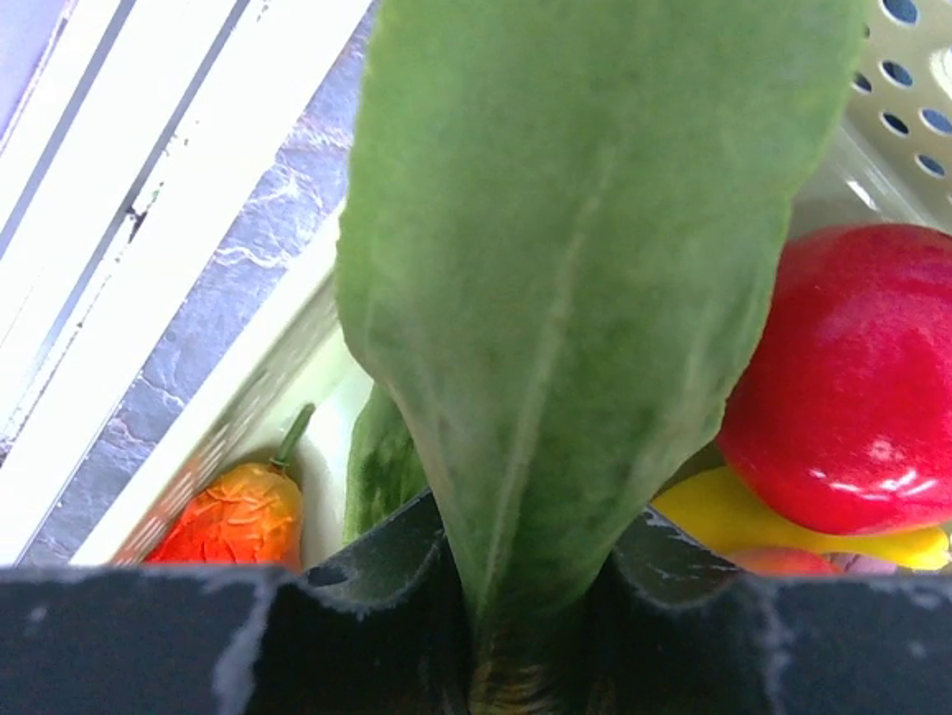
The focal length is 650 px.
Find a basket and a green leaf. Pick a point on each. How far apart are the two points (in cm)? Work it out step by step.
Basket: at (939, 70), depth ≈ 12.8 cm
Green leaf: at (560, 267), depth ≈ 5.9 cm
Difference across the image ≈ 9.3 cm
Depth difference = 12.8 − 5.9 = 6.9 cm
Total distance = √(difference across the image² + depth difference²) = √(9.3² + 6.9²) = 11.6 cm
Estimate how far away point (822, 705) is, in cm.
3.0
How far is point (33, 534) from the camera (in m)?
0.220
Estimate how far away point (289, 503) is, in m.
0.195
